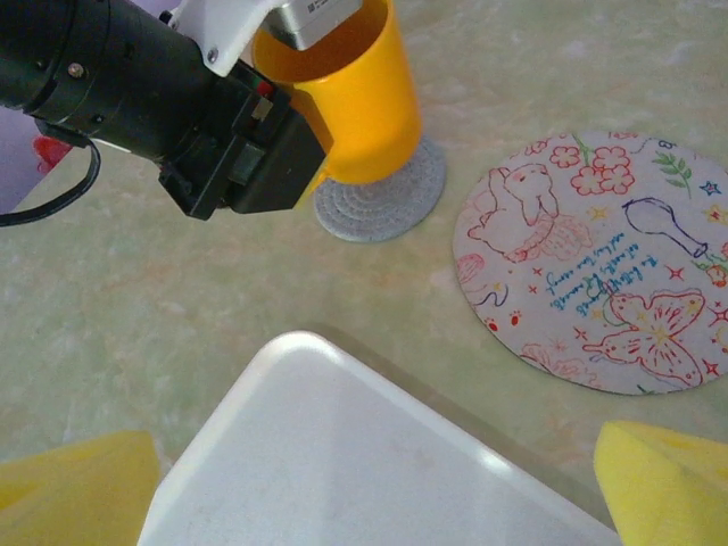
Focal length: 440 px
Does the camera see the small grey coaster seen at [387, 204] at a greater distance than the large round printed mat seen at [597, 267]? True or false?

true

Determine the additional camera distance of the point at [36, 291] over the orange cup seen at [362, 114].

The additional distance from the camera to the point at [36, 291], beyond the orange cup seen at [362, 114], is 0.181 metres.

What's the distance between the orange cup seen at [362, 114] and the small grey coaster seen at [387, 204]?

From the orange cup seen at [362, 114] to the small grey coaster seen at [387, 204] it is 0.098 metres.

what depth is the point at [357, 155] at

The point at [357, 155] appears at a camera distance of 0.263 metres.

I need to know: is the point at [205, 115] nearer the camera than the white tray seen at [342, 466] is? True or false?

true

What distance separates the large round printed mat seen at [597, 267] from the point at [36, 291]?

From the large round printed mat seen at [597, 267] to the point at [36, 291] it is 0.481 metres.

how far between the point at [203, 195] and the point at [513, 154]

The point at [203, 195] and the point at [513, 154] are 0.226 metres apart.

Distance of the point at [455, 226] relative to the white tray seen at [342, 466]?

A straight line from the white tray seen at [342, 466] to the point at [455, 226] would be 0.170 metres long.

